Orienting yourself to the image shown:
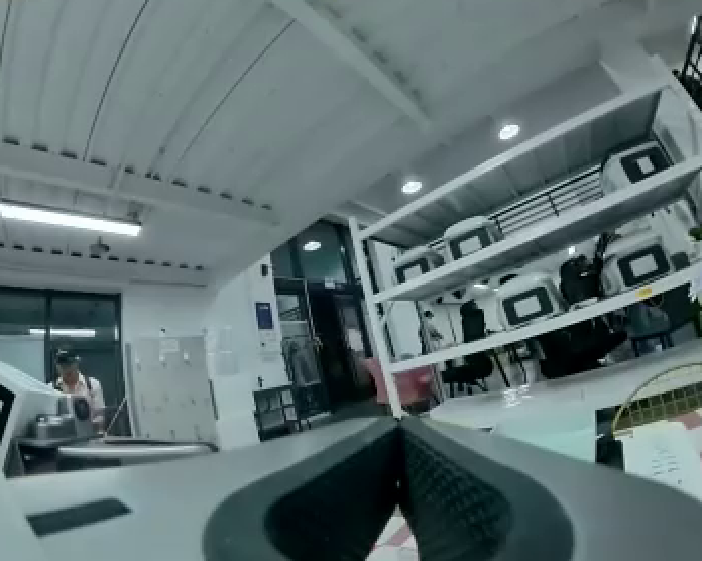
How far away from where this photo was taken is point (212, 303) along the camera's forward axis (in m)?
4.52

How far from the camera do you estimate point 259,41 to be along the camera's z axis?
1532 millimetres

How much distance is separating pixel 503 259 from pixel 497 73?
150.7 cm

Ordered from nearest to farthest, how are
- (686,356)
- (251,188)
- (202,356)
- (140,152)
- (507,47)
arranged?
(686,356)
(507,47)
(140,152)
(251,188)
(202,356)

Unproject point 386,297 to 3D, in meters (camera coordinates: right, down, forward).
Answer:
(0.202, 0.101, 1.766)

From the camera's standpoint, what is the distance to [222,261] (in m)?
4.26

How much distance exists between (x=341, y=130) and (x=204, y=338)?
324.3 cm

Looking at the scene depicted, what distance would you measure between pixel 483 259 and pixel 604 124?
0.94m

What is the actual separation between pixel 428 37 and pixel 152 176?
245.2 centimetres

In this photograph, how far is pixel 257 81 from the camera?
1814 millimetres

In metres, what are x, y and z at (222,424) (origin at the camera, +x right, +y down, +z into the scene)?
(-1.647, 1.797, 3.632)

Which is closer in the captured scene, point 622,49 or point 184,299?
point 622,49

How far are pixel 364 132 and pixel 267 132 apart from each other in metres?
0.80

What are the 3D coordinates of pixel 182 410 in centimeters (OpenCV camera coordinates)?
(-200.5, 150.8, 333.3)

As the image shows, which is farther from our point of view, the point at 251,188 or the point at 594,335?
the point at 251,188

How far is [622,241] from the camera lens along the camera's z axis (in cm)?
106.9

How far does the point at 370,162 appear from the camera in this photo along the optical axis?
2637mm

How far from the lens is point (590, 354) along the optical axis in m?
1.55

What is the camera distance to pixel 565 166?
144.4 centimetres

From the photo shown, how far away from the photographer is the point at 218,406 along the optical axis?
3.71 m

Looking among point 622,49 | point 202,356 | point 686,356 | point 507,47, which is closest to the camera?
point 686,356

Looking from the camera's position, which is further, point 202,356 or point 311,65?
point 202,356

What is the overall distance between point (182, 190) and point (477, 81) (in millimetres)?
2671
